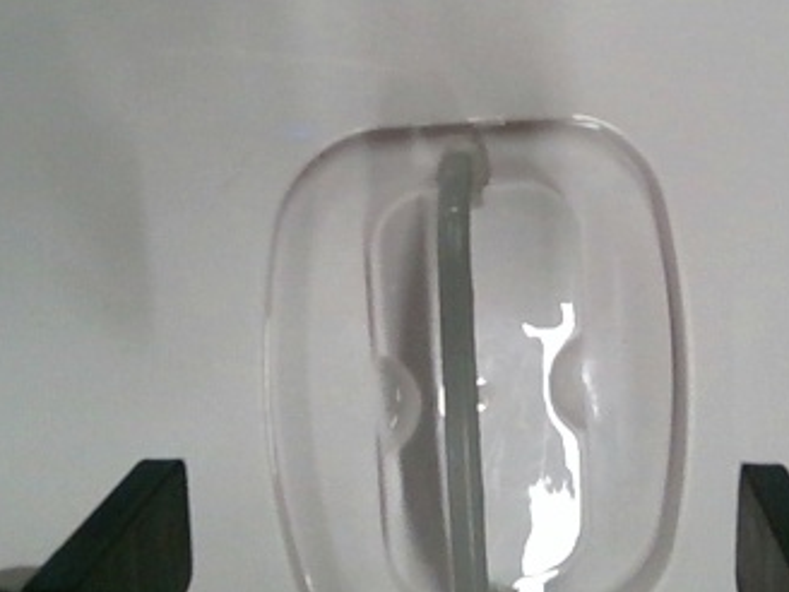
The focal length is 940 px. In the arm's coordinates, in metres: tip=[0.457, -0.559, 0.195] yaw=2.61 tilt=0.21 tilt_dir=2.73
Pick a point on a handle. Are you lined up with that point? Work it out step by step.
Handle: at (467, 417)
Going straight down, the gripper lands at: (435, 430)
Gap right in the picture ≈ 0.007 m
Gap up in the picture ≈ 0.003 m
Picture right, in the arm's axes = (cos(yaw), sin(yaw)) = (cos(2.61), sin(2.61)) = (-0.862, 0.507)
Picture up, in the arm's axes = (-sin(yaw), cos(yaw)) = (-0.507, -0.862)
Move = gap right × picture right + gap up × picture up = 0.007 × (-0.862, 0.507) + 0.003 × (-0.507, -0.862) = (-0.008, 0.001) m
Target = tip + move = (0.457, -0.559) + (-0.008, 0.001) = (0.449, -0.558) m
Length of the move = √((-0.008)² + 0.001²) = 0.008 m
Lined up (within 0.02 m)? 0.008 < 0.02, so yes
